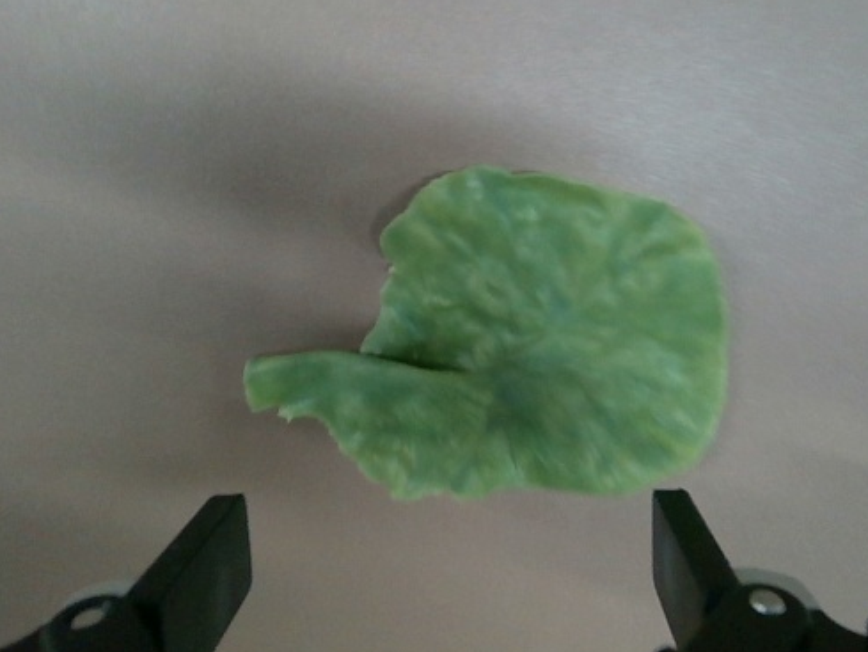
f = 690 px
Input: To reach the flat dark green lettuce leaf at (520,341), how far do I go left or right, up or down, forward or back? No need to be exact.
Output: 0.02 m to the right, 0.03 m up, 0.05 m forward
